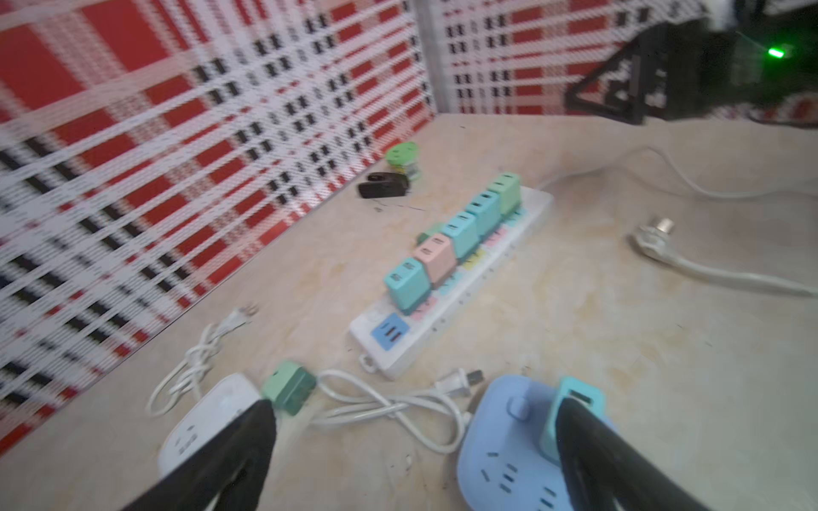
To move the blue socket block at x=407, y=282 onto the spot of the white power strip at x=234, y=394 by the shortest path, which way does it go in the image, left or right? left
Which way, left or right in the camera's view, would the blue socket block at x=407, y=282 move if kicked on the side turned away from the white power strip? left
After applying np.flipud to the image, which would appear higher, the blue socket block at x=407, y=282 or the white power strip? the white power strip
Measuring distance in pixels from the image's bottom edge, which of the blue socket block at x=407, y=282 or the white power strip is farther? the blue socket block
